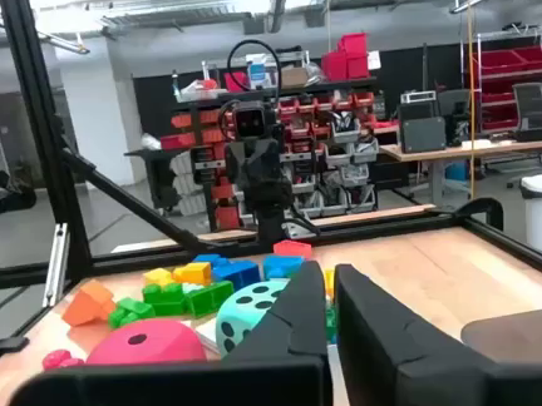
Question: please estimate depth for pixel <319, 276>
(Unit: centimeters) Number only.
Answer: 9.5

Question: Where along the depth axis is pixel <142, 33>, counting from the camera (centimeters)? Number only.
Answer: 509.1

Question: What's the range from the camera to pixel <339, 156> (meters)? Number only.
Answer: 2.253

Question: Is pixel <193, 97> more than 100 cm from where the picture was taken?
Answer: Yes.

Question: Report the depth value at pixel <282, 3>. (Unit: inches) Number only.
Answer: 181.3

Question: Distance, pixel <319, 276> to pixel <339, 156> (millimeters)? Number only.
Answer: 2208

